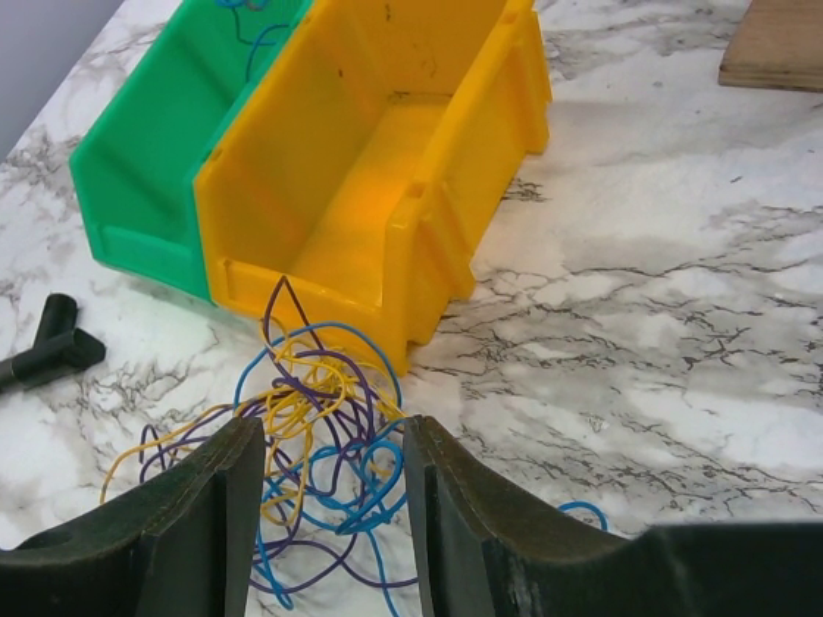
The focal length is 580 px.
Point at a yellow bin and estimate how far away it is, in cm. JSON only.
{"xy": [368, 162], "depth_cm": 34.0}
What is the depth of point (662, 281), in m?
0.240
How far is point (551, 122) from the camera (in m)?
0.302
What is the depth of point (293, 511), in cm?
26.4
